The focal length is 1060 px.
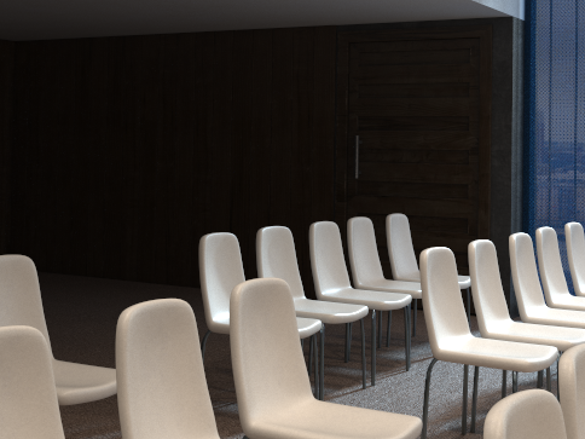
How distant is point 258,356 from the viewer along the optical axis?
3.60 metres

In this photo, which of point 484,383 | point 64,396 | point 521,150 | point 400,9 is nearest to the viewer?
point 64,396

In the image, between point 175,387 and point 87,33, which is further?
point 87,33

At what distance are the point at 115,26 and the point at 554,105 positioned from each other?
3.98 m

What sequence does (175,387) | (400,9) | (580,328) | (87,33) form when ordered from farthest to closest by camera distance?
1. (87,33)
2. (400,9)
3. (580,328)
4. (175,387)

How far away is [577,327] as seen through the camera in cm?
567

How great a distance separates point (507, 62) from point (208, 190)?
10.1 feet

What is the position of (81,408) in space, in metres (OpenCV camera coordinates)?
(-1.08, 0.96, 5.47)

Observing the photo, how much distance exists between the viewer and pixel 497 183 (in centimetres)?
879

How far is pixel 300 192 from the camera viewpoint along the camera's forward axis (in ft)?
31.6

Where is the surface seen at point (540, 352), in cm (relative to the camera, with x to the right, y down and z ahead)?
(109, 58, 485)

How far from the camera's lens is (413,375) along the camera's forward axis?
21.4 feet

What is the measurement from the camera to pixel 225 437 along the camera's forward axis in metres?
5.02

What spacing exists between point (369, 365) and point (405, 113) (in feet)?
9.93

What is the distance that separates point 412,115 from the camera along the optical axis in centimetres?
912

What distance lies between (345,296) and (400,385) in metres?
0.63

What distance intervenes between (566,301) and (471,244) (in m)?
1.49

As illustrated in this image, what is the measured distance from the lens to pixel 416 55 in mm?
9095

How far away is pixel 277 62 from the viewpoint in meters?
9.67

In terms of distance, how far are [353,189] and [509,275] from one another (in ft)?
5.05

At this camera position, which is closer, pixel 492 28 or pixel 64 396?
pixel 64 396

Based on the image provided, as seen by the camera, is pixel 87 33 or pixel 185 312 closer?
pixel 185 312

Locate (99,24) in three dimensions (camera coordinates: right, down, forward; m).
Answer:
(-1.78, -1.79, 9.58)
